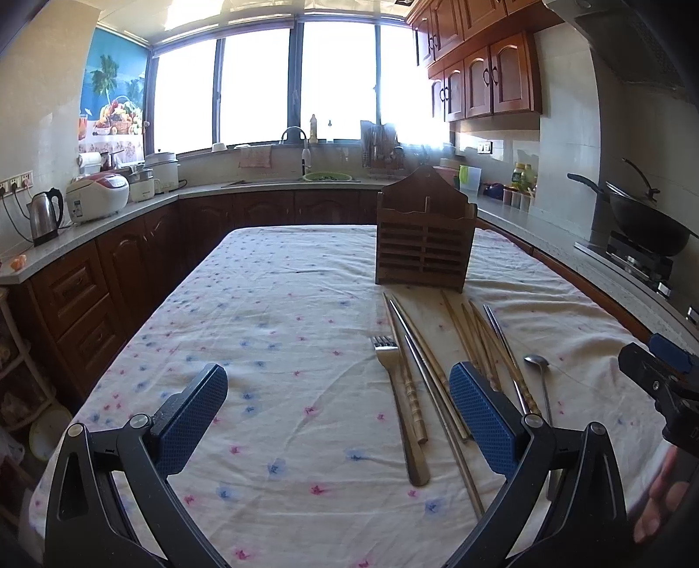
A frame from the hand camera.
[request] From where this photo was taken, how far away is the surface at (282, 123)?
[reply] Its depth is about 180.5cm.
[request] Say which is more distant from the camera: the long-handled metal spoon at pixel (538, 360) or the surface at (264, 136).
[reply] The surface at (264, 136) is further.
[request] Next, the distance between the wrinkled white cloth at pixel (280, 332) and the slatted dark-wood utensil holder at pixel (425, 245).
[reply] About 23.1cm.
